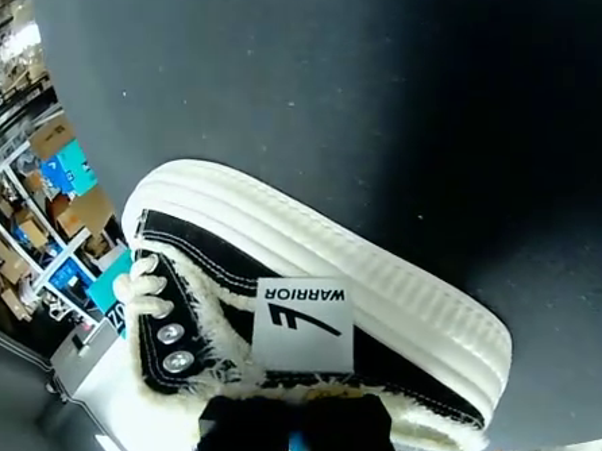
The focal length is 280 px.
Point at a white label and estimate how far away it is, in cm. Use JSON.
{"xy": [304, 313], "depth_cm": 10.4}
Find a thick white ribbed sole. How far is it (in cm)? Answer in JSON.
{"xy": [427, 320], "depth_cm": 9.2}
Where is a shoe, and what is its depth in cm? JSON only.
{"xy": [208, 228], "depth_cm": 12.8}
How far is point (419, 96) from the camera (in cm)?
6.0
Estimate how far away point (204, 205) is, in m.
0.13
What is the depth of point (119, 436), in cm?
244.1
